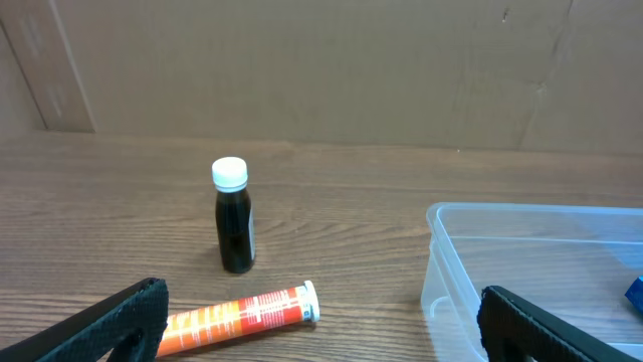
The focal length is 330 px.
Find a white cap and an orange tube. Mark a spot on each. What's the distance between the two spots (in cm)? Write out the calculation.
White cap: pixel (228, 166), depth ≈ 28.5 cm
Orange tube: pixel (215, 323), depth ≈ 24.8 cm
Offset in the image plane ≈ 12.1 cm
Depth offset = 28.5 - 24.8 = 3.7 cm
Total distance = sqrt(offset in the image plane^2 + depth offset^2) = sqrt(12.1^2 + 3.7^2) = 12.7 cm
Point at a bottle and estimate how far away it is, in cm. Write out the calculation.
Position in the image: (235, 229)
Edges: (216, 216), (252, 213)
Span in pixels = sqrt((252 - 216)^2 + (216 - 213)^2) = 36 px
Physical span ≈ 3.2 cm
Depth = focal length * physical span / span in pixels = 330 * 3.2 / 36 = 29.3 cm
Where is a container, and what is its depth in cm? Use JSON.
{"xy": [559, 252], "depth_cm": 29.4}
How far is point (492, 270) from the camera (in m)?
0.306
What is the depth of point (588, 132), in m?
0.607
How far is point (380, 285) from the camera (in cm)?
32.1
